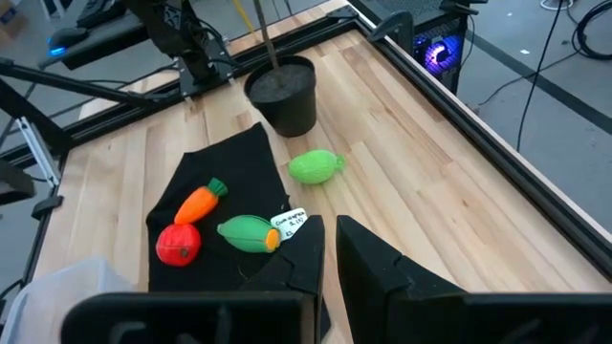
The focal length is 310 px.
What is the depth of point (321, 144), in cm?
52.7
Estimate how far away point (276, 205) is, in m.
0.459
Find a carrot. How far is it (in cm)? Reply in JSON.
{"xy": [199, 202], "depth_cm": 47.0}
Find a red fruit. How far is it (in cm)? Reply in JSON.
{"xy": [179, 243], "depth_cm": 42.0}
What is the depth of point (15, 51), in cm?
312.2
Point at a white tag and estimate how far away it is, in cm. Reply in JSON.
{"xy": [289, 222], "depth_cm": 43.5}
